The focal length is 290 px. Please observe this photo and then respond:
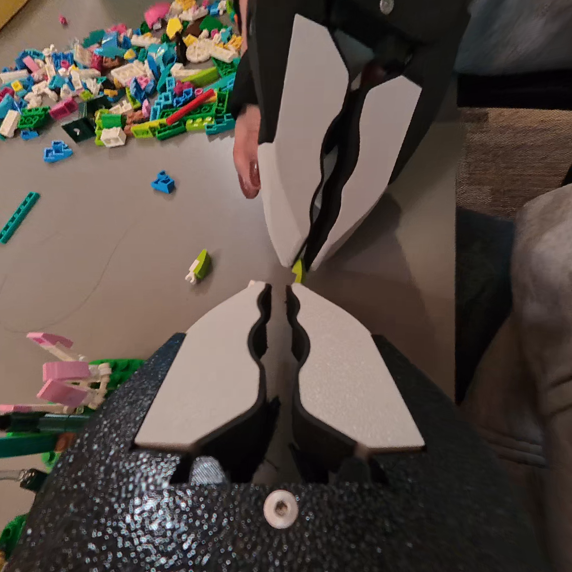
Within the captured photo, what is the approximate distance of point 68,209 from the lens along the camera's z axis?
22.6 cm

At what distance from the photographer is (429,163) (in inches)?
7.65

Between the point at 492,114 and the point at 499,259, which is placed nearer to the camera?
the point at 499,259

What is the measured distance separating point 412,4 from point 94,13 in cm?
42.0

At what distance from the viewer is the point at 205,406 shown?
0.225ft

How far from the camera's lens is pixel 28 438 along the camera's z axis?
0.402ft

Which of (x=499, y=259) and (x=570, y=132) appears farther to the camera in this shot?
(x=570, y=132)

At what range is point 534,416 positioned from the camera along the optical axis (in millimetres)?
177

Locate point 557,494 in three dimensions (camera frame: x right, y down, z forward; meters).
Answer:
(0.121, 0.093, 0.125)

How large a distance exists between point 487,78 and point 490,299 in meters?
0.173

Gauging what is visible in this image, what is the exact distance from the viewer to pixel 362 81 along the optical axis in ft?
0.496

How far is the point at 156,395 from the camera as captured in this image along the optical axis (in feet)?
0.232

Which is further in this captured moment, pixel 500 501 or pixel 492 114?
pixel 492 114

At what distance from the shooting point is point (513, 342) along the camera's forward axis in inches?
8.13

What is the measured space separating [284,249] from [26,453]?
5.88 inches

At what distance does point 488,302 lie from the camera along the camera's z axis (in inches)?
10.21

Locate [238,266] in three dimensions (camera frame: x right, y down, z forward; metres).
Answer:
(-0.030, -0.011, 0.182)

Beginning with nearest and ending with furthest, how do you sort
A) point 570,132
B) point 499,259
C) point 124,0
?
point 499,259, point 124,0, point 570,132

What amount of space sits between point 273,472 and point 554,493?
0.129 m

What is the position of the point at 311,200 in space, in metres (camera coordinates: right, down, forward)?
(0.011, -0.037, 0.131)

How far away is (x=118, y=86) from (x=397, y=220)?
280mm

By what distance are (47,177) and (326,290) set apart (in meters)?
0.256

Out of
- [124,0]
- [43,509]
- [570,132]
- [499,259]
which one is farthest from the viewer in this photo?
[570,132]
